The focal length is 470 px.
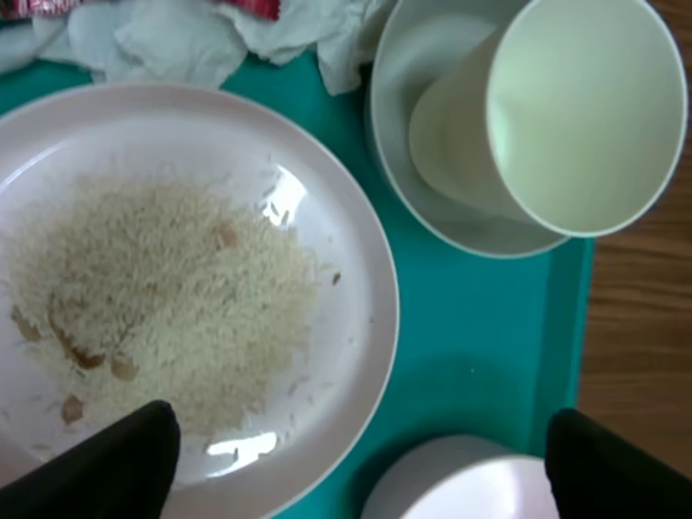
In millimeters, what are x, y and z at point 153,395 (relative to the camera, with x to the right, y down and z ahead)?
(-79, 56, 196)

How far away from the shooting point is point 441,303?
0.236 metres

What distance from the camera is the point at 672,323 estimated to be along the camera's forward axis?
282 mm

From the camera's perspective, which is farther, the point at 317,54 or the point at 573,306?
the point at 573,306

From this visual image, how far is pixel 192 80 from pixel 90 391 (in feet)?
0.423

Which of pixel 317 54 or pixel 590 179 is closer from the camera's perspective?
pixel 590 179

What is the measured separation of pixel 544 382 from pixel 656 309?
0.301 feet

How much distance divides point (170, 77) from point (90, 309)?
9.3cm

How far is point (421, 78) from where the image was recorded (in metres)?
0.211

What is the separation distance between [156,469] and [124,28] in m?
0.149

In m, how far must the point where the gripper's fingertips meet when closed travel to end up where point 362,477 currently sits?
0.163

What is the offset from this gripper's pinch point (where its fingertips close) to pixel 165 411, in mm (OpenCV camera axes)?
(-38, -5, -4)

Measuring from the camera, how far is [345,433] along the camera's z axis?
0.698ft

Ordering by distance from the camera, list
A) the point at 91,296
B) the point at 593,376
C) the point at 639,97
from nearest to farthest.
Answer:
1. the point at 639,97
2. the point at 91,296
3. the point at 593,376

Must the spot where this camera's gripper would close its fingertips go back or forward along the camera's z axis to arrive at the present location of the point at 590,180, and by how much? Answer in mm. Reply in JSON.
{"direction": "forward", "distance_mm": 64}

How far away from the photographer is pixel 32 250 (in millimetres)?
177

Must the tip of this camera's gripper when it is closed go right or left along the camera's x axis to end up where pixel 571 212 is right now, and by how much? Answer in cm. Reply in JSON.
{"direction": "right", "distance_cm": 7.2}

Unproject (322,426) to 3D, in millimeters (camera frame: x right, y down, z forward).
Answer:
(-11, 78, 221)

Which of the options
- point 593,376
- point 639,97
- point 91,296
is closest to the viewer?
point 639,97

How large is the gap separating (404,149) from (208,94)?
87 millimetres

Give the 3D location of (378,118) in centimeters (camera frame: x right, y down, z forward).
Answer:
(1.5, -6.2, 20.6)

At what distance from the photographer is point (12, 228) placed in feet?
0.564

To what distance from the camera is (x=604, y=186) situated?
15.5 centimetres

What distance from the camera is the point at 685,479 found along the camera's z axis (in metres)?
0.063

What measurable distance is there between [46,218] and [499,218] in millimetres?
180

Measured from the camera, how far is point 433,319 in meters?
0.235

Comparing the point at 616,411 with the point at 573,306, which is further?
the point at 616,411
